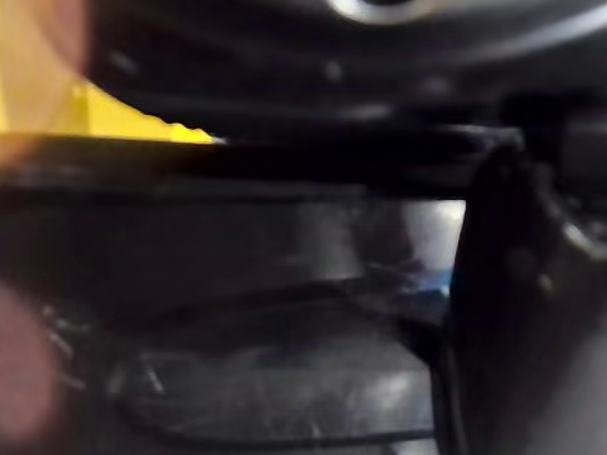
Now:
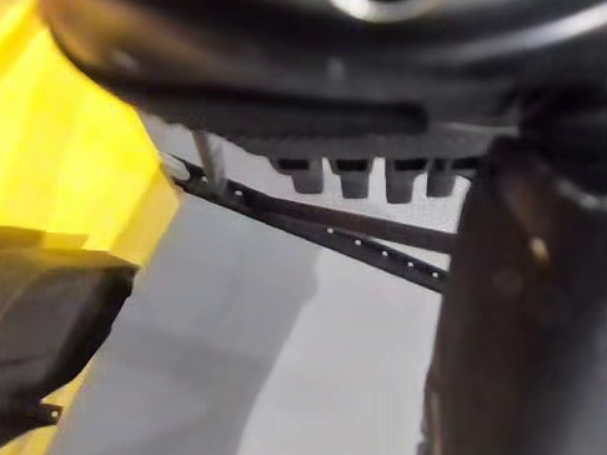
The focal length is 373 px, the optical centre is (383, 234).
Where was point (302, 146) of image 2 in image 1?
on the gripper
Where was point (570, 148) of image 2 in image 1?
on the gripper
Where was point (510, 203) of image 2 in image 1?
on the gripper
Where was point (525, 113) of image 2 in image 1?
on the gripper
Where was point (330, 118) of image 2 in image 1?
on the gripper
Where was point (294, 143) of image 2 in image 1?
on the gripper
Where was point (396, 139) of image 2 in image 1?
on the gripper
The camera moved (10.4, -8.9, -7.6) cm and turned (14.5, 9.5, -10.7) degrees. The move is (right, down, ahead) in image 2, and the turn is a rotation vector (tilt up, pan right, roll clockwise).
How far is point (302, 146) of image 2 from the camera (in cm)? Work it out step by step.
Same point in image 1: it moves with the camera, so can't triangulate
Depth ≈ 7.2 cm
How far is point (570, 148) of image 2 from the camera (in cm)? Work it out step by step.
Same point in image 1: it moves with the camera, so can't triangulate
Depth ≈ 5.1 cm
